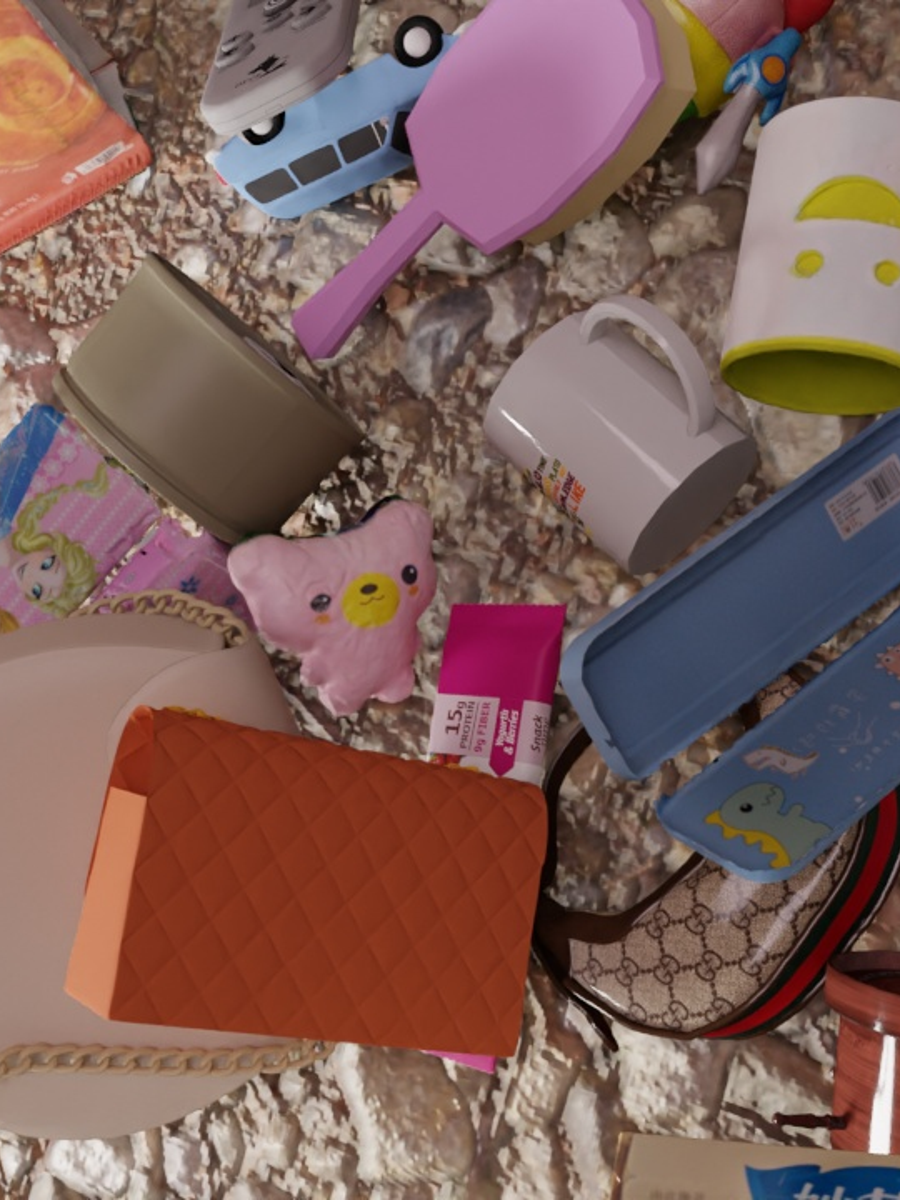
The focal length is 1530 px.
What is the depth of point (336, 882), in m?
0.553
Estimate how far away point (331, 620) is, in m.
0.661
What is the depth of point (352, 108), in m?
0.708
